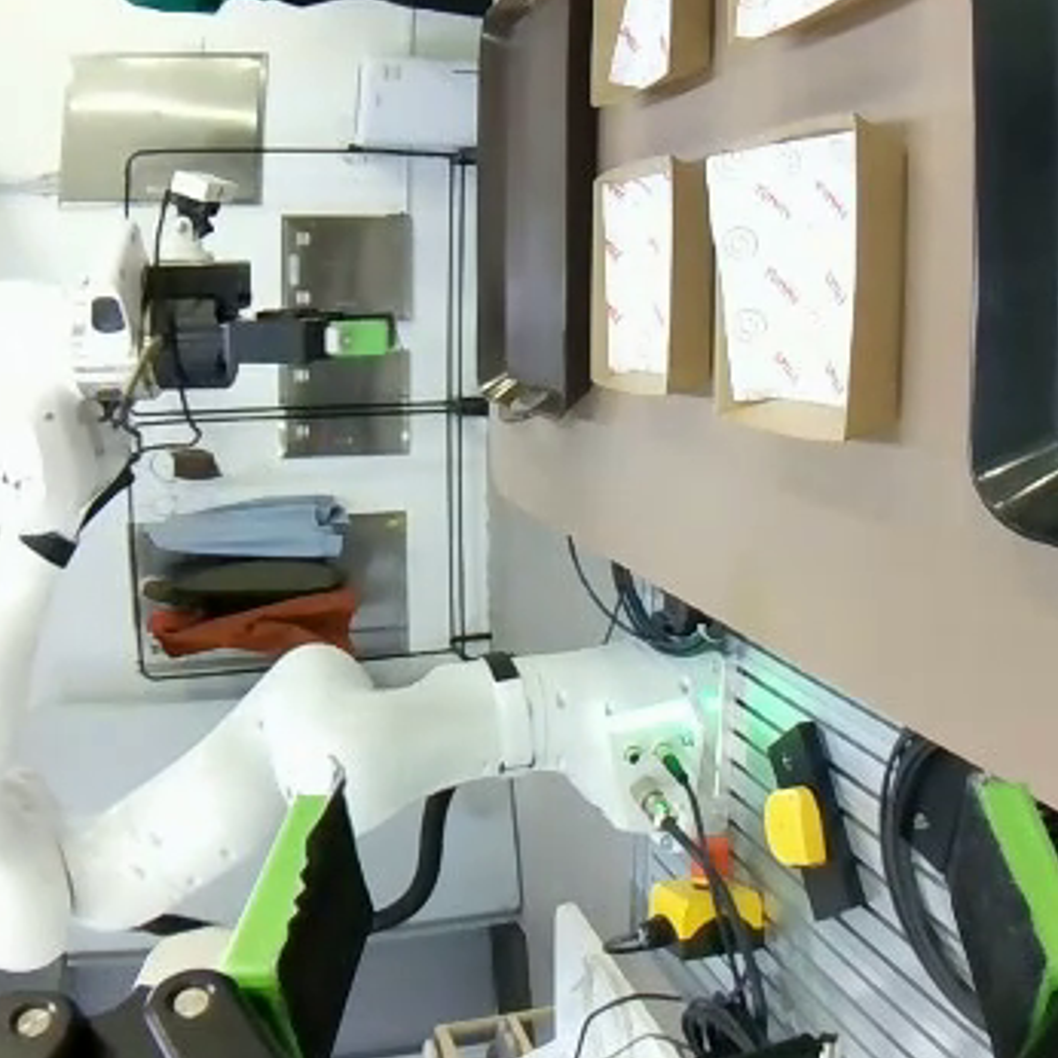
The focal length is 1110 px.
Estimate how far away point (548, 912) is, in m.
3.938
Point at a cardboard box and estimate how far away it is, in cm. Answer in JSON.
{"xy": [652, 200], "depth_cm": 67.9}
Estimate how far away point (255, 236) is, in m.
3.744
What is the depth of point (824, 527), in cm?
54.3
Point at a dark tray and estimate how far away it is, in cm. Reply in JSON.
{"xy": [539, 307], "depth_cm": 91.9}
